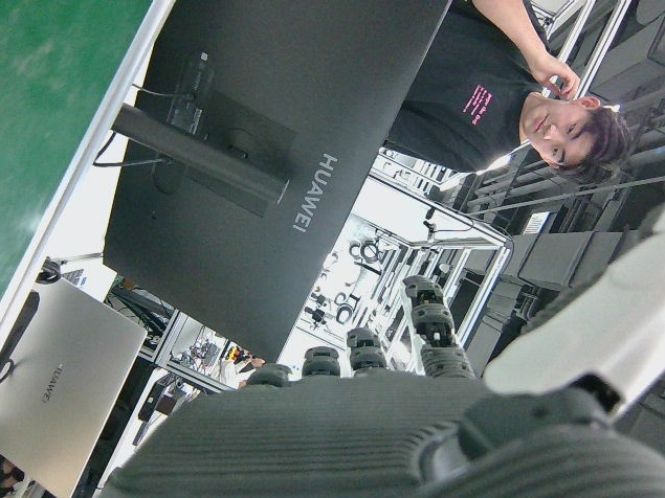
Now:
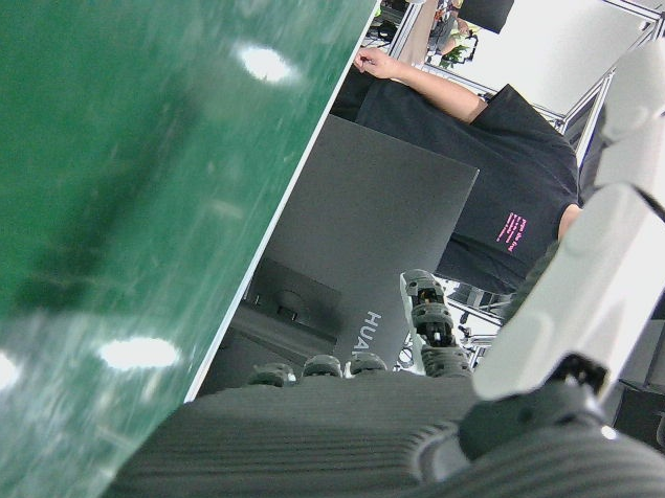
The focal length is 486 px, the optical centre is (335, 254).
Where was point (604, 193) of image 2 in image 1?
moved
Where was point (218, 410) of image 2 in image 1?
on the gripper
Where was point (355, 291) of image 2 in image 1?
[312, 132]
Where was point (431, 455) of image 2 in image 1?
on the gripper
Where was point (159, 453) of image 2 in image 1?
on the gripper
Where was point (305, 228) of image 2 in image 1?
[260, 59]
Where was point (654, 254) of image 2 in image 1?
out of view
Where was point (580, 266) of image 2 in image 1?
on the gripper
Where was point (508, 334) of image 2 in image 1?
on the gripper
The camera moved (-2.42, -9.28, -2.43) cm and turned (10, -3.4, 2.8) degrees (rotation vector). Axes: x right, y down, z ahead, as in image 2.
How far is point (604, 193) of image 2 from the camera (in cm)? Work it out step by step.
Same point in image 1: it moved, so can't triangulate
Depth by eye ~ 7.5 cm
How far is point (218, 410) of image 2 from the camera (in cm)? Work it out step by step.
Same point in image 1: it moves with the camera, so can't triangulate
Depth by eye ~ 8.7 cm
